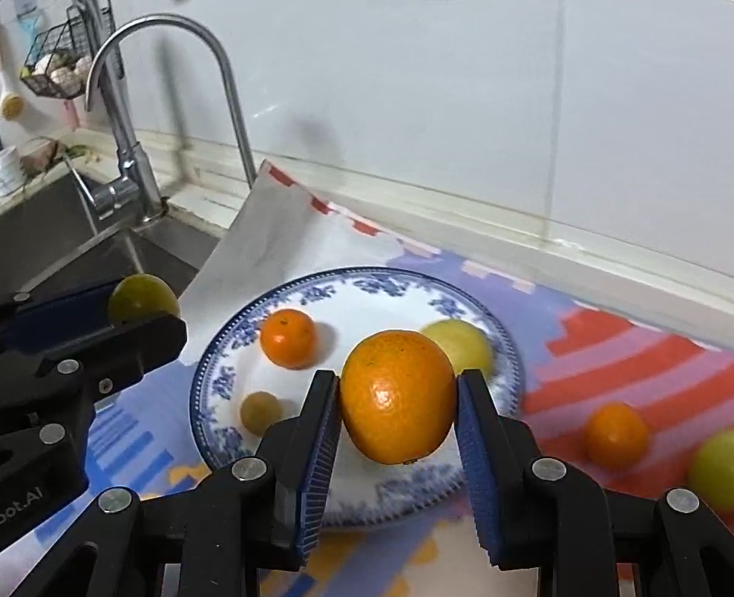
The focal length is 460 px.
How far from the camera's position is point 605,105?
0.801 ft

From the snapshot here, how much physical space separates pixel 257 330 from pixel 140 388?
0.10m

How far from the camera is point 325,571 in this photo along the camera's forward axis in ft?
0.69

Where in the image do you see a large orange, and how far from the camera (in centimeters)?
(398, 397), 10.7 centimeters

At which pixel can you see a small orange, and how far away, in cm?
[287,338], 30.4 cm

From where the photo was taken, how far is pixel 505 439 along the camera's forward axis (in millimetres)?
88

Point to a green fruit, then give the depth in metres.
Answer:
(726,470), 0.175 metres

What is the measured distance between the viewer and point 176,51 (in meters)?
0.49

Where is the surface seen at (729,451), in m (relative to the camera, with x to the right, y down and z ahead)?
(0.191, 0.088, 0.179)

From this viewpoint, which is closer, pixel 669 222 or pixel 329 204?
pixel 669 222

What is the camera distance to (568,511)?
66mm

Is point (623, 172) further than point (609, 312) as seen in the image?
No

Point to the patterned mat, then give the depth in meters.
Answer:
[651, 366], 0.276 meters

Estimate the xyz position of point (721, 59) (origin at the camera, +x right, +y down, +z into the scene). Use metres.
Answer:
(0.202, -0.133, 0.176)

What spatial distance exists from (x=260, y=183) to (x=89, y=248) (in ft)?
1.13

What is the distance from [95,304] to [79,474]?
0.286ft

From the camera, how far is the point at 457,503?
233 mm

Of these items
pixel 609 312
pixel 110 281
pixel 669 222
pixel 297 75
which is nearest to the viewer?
pixel 110 281

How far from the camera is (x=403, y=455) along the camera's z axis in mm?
110

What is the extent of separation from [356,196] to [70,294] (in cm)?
31.0

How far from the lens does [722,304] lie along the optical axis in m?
0.25
